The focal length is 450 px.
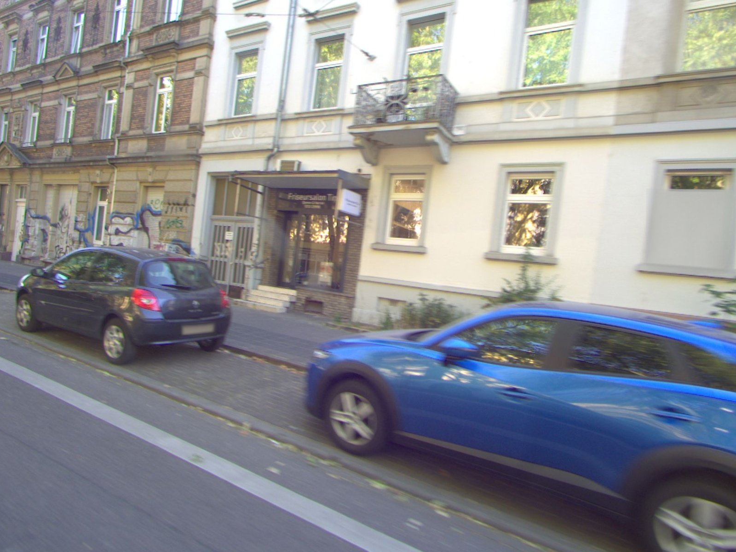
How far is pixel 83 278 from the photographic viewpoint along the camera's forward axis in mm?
6942

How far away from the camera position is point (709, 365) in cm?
284

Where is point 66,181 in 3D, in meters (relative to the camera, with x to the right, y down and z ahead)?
(-12.99, -3.93, 19.71)

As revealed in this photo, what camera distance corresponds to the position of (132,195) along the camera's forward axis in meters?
16.6

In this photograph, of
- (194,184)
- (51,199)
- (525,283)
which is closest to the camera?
(525,283)

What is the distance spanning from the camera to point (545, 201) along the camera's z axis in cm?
956

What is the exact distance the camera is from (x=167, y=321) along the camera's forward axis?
20.0 feet

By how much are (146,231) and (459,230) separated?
1197cm

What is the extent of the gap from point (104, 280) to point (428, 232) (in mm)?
6776

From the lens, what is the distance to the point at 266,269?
13.2 m

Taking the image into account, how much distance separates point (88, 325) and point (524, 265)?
7.81m

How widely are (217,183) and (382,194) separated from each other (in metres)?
6.39

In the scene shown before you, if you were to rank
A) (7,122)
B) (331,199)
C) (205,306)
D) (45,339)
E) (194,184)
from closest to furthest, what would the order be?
(205,306) → (45,339) → (331,199) → (194,184) → (7,122)

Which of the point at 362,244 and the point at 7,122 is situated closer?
the point at 362,244

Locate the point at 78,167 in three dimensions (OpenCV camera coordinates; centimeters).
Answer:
(-1189, -429, 1887)

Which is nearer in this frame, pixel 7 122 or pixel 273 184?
pixel 273 184

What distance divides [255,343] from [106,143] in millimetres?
14387

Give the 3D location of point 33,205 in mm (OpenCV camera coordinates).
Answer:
(-15298, -3075, 20930)

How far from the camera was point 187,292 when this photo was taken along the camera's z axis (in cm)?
636

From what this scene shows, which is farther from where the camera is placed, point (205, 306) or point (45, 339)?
point (45, 339)

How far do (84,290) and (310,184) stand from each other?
6.43 m

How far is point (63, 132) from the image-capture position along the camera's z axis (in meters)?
20.2

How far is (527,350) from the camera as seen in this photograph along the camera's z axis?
469cm
